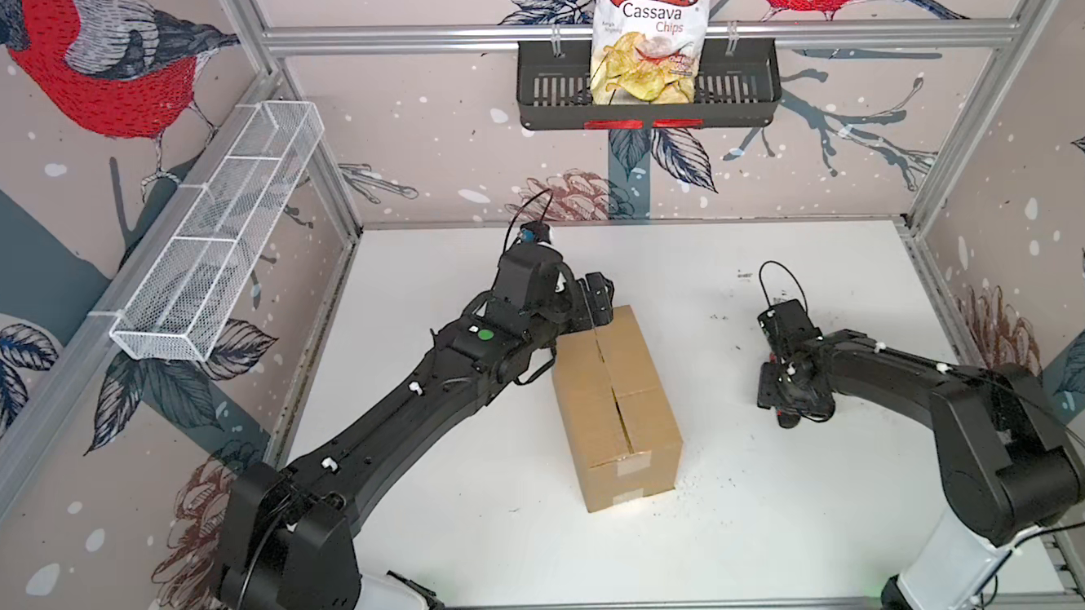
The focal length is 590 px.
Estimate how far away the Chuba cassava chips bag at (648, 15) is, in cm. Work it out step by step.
Edges: (591, 15), (706, 15)
Actual span: about 16.8 cm
Span in the image = 706 - 591 = 115 px
Distance = focal length * actual span / span in the image = 590 * 16.8 / 115 = 86.2 cm
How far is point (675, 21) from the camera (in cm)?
86.1
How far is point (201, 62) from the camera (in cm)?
84.7
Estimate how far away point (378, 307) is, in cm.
110.7
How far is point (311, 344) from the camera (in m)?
1.111
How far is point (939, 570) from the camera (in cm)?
59.6
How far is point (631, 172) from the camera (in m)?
1.202
